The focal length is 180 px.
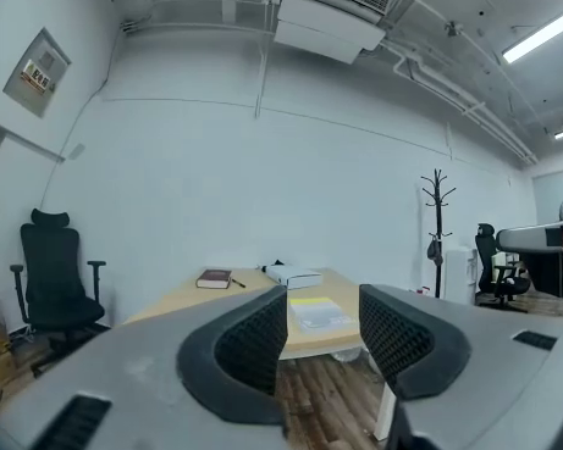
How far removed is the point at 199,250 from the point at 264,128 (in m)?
1.118

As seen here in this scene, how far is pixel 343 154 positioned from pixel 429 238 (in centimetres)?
137.8

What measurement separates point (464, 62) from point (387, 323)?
11.829 feet

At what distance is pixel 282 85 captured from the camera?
1.492m

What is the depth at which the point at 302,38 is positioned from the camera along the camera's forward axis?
1.205 metres

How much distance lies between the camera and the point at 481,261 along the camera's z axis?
134.7 centimetres

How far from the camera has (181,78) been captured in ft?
4.513

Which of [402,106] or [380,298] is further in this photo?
[402,106]

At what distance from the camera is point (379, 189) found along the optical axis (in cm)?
159.1

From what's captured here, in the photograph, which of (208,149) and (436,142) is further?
(436,142)

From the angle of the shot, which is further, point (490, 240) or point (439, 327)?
point (490, 240)

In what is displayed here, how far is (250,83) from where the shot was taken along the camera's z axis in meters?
1.450

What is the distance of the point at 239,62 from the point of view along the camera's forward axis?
1432mm

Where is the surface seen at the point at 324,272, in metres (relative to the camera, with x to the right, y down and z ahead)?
(0.308, 0.361, 1.348)

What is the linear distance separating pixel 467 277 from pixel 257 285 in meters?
2.204

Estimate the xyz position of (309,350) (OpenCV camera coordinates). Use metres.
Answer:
(0.064, 0.360, 0.483)

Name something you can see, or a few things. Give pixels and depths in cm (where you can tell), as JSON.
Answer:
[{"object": "white box", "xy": [297, 279], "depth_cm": 99.6}, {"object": "office chair", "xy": [53, 289]}, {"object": "dark red book", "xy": [213, 279], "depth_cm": 95.0}]

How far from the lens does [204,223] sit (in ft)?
4.662
